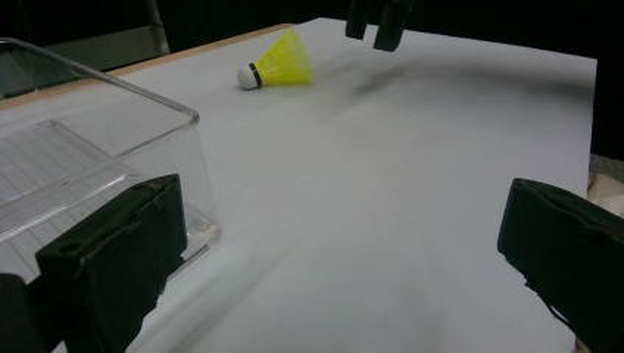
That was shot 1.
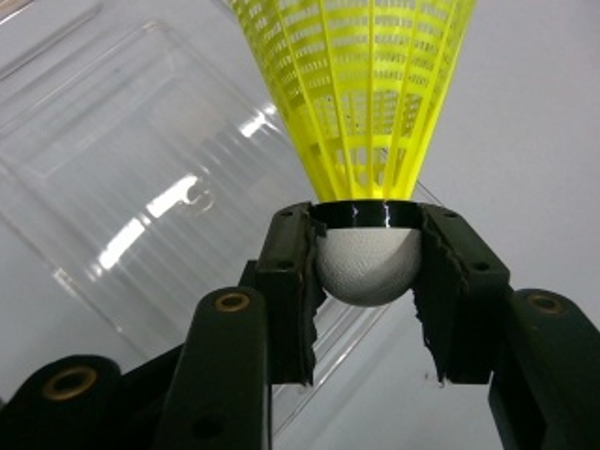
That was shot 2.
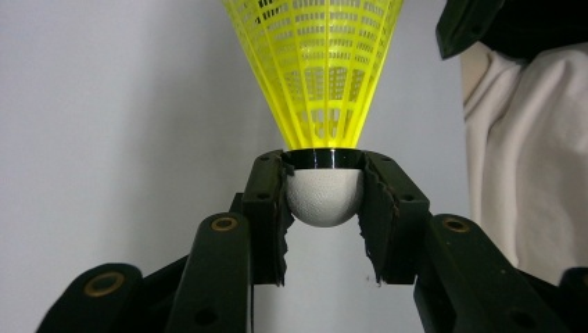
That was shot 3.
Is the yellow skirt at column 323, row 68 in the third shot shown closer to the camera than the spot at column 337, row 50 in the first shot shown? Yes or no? yes
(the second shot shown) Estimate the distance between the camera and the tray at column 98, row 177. ~27.9 cm
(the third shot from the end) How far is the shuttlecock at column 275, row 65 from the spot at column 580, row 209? ~35.1 cm
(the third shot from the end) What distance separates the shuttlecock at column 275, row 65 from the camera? ~37.4 cm
